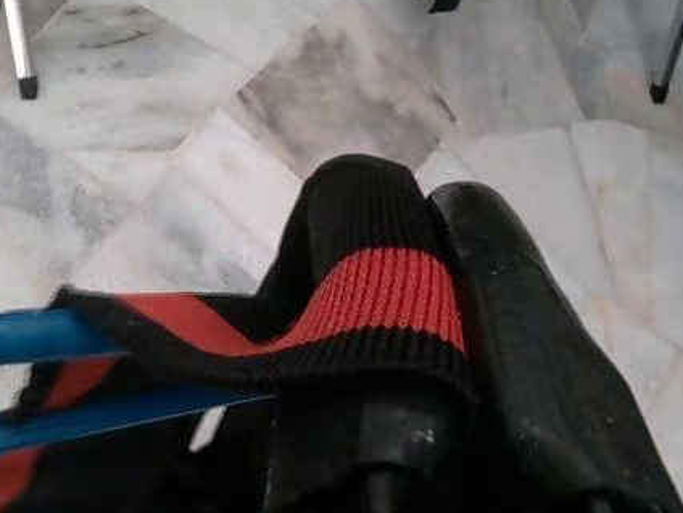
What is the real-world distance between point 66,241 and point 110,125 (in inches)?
7.81

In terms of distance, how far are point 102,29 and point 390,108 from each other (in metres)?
0.479

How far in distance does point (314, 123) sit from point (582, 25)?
0.584 meters

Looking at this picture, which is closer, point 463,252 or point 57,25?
point 463,252

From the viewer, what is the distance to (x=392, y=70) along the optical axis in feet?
3.615

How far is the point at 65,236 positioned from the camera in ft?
2.851

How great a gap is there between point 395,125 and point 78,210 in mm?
496

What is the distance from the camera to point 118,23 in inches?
41.45

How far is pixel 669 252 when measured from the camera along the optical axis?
3.339ft

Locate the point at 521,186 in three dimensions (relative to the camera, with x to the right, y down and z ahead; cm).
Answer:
(28.2, -11.0, 102.9)

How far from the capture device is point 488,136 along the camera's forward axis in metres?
1.066

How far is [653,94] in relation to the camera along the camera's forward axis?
46.10 inches

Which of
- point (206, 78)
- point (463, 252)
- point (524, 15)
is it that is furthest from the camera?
point (524, 15)

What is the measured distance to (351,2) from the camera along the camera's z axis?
1165mm

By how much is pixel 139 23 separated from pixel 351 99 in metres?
0.368

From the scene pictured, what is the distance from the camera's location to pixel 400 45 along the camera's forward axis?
113.2cm

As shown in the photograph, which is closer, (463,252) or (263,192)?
(463,252)

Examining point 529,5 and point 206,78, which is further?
point 529,5

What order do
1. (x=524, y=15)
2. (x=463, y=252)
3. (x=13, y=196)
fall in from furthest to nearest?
(x=524, y=15), (x=13, y=196), (x=463, y=252)

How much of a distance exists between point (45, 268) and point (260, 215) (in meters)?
0.293

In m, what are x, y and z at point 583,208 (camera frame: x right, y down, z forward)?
(0.381, -0.075, 1.030)

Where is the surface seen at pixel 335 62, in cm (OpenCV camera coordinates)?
(-0.9, -32.3, 108.9)

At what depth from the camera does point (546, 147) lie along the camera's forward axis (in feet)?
3.529
